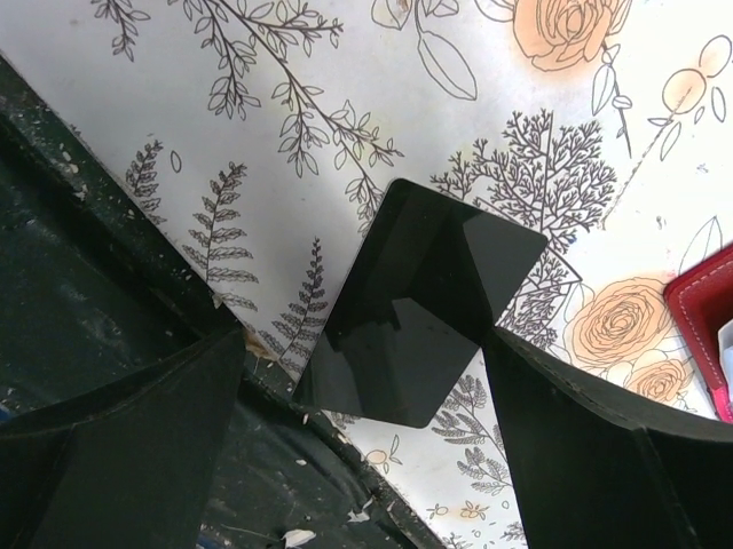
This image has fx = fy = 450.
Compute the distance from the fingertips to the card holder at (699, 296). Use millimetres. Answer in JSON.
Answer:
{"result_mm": 117}
